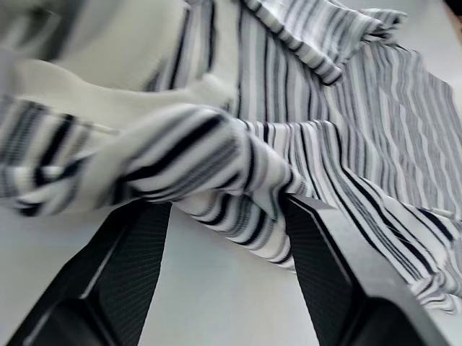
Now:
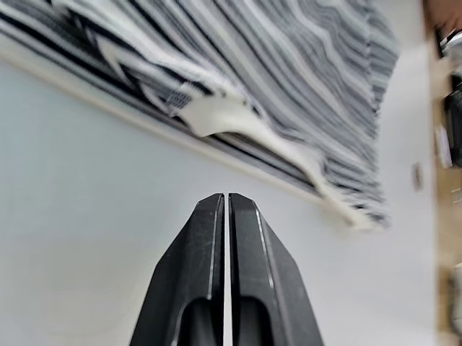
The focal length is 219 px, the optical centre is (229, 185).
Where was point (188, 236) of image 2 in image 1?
on the gripper
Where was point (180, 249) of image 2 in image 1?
on the gripper
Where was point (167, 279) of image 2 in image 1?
on the gripper
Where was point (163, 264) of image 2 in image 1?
on the gripper
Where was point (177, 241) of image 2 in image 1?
on the gripper
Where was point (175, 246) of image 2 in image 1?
on the gripper
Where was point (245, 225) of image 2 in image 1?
on the gripper
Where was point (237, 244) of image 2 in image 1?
on the gripper
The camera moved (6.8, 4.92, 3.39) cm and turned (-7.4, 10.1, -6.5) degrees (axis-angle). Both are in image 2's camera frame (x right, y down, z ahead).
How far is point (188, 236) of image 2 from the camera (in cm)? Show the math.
Match in image 1: it moves with the camera, so can't triangulate
Depth by eye ~ 6.6 cm
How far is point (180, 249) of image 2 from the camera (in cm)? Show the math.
Match in image 1: it moves with the camera, so can't triangulate
Depth by eye ~ 6.3 cm
